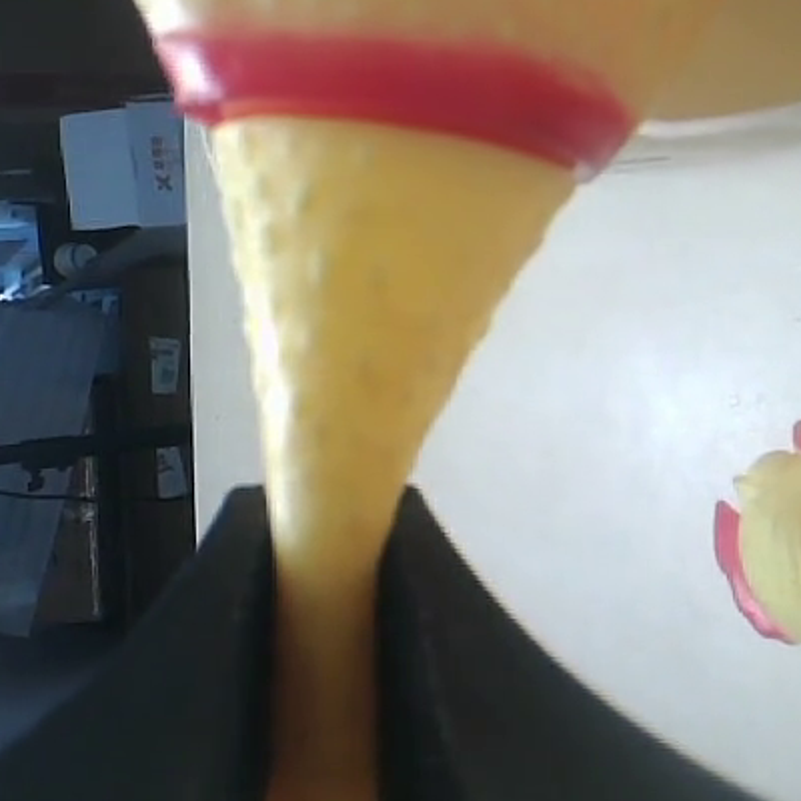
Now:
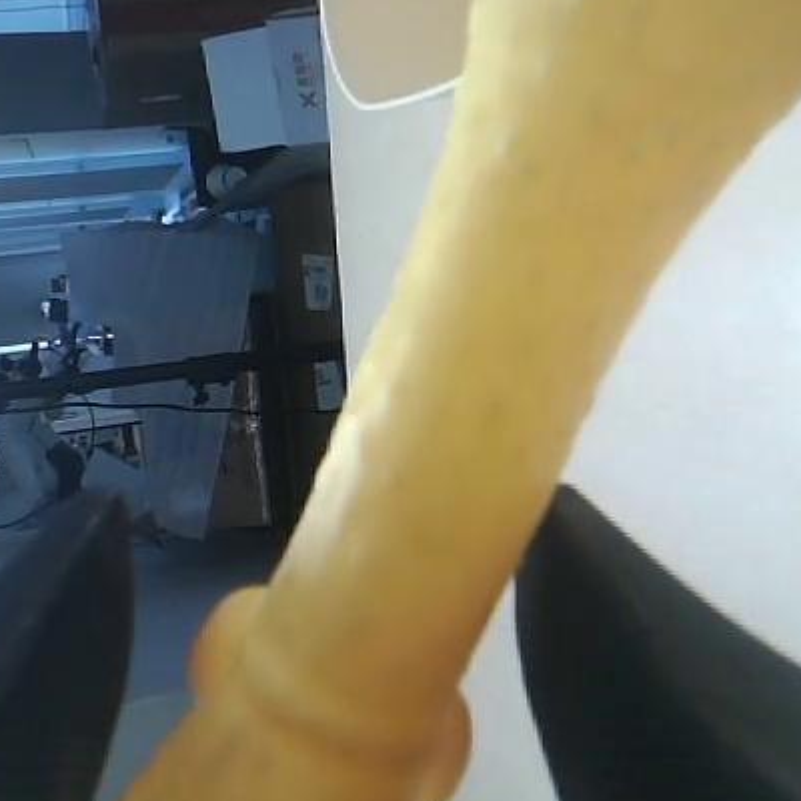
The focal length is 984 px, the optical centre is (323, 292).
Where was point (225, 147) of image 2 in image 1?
[76, 224]
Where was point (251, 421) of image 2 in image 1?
[87, 509]
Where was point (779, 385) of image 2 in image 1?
[597, 463]
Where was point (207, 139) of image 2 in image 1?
[57, 215]
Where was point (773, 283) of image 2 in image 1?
[592, 370]
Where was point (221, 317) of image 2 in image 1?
[60, 399]
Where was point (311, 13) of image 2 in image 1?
[171, 99]
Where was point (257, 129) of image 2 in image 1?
[110, 208]
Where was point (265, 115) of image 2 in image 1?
[119, 195]
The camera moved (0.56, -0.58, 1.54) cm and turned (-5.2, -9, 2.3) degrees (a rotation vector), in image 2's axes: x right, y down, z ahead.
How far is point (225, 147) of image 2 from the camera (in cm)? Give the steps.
Match in image 1: (76, 224)
Lens distortion: small
With the camera's turn undone = (76, 224) rotated by (5.2, 9, -2.3) degrees = (230, 143)
Shift in x = 230 - 225 = 5 px, too small to triangulate
Depth by eye: about 160.1 cm
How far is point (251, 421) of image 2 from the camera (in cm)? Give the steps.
Match in image 1: (87, 509)
Lens distortion: small
With the camera's turn undone = (87, 509) rotated by (5.2, 9, -2.3) degrees = (255, 419)
Shift in x = 255 - 251 = 4 px, too small to triangulate
Depth by eye: about 198.5 cm
